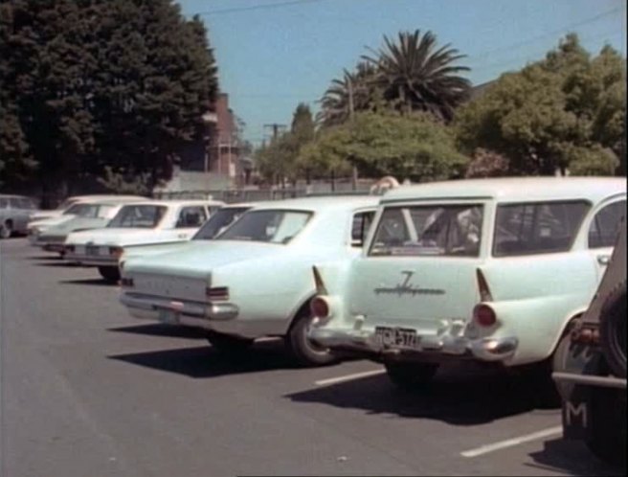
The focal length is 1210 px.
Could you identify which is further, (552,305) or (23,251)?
(23,251)

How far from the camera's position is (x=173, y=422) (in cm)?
562

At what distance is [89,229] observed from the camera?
59.0 ft

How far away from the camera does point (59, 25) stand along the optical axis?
415cm

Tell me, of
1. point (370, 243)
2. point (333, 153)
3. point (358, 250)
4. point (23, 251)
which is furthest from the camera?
point (23, 251)

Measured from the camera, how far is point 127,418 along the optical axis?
5922 millimetres

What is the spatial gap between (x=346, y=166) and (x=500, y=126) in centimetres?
56

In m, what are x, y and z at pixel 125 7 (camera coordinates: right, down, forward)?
(-0.63, -0.77, 4.03)

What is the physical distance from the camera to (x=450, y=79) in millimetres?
2756

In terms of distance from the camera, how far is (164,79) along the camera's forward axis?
165 inches

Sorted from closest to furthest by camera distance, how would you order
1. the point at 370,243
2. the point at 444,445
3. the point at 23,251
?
the point at 444,445, the point at 370,243, the point at 23,251

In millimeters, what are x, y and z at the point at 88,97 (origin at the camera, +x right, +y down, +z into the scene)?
(-742, -465, 3984)

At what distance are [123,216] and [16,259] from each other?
530 centimetres

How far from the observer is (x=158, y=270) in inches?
329

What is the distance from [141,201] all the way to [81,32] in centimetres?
1028

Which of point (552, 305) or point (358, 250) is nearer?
point (552, 305)

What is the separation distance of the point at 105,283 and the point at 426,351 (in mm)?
12352

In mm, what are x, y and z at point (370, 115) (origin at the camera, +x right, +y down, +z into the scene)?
(134, -295, 2904)

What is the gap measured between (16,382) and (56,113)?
4.02 m

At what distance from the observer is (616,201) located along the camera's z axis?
8.64ft

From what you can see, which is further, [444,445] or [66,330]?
[66,330]

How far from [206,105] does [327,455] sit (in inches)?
73.4

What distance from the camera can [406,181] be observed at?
11.6 feet
